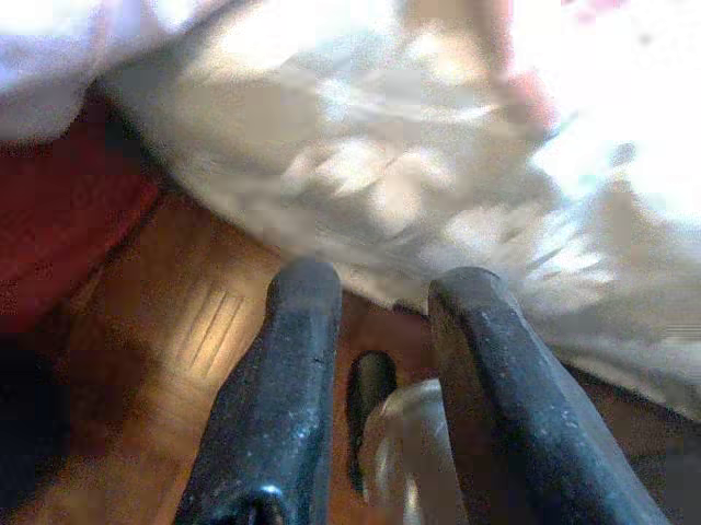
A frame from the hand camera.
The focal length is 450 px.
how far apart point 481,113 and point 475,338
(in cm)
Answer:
18.6 centimeters
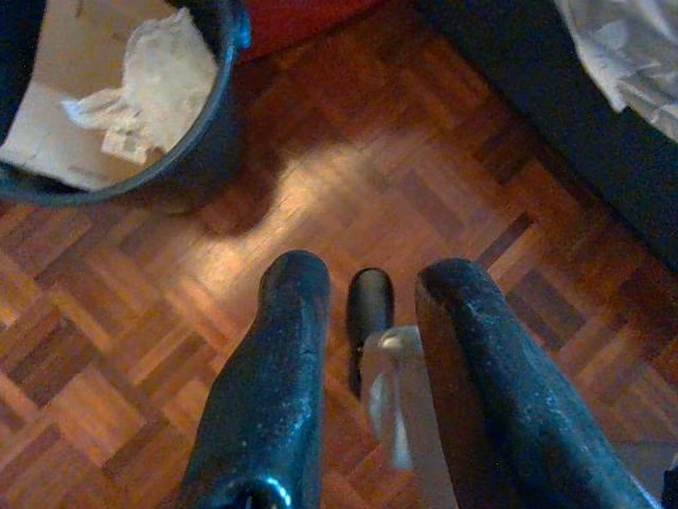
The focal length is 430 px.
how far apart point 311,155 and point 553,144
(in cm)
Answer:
37.5 centimeters
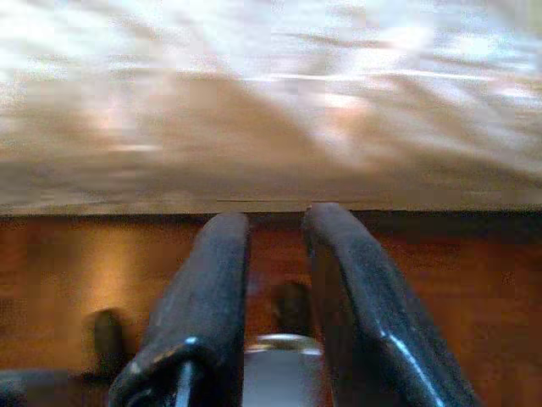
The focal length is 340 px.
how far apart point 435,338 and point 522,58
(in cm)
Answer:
31.9 centimeters
